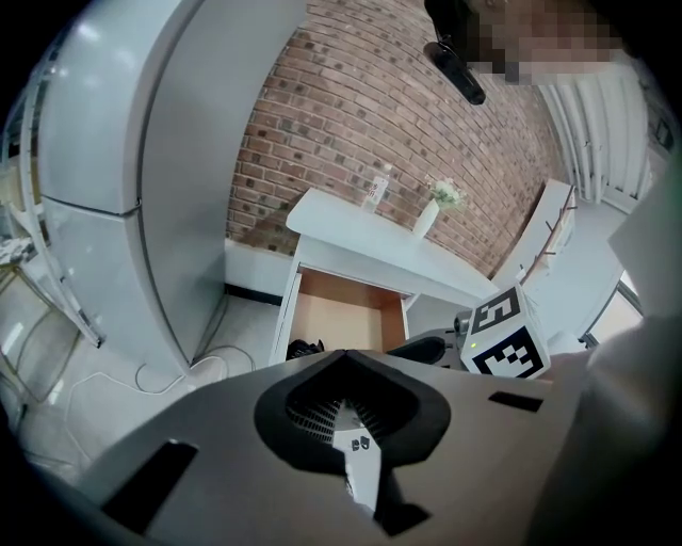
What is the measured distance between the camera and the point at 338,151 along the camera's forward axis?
2.031 feet

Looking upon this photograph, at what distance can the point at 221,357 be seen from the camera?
590 millimetres

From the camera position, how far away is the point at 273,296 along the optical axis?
941 mm

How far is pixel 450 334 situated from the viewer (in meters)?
0.191

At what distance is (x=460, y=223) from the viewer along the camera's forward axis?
36.34 inches

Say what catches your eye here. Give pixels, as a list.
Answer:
- brick wall [351, 108]
- counter [373, 240]

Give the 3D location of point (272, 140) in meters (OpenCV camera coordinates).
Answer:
(-0.304, -0.562, 0.541)

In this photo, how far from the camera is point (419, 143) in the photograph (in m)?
0.630

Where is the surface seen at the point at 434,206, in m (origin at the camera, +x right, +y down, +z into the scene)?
(0.426, -0.310, 0.673)

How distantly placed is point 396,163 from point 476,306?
78.4cm

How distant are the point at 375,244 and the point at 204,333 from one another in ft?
2.868

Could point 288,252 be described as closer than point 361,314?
No

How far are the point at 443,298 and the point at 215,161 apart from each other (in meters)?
0.821

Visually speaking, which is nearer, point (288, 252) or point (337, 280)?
point (337, 280)

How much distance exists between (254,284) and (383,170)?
2.928 ft

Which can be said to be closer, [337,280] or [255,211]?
[337,280]

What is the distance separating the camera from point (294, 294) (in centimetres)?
30.5

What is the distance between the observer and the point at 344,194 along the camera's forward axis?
28.89 inches
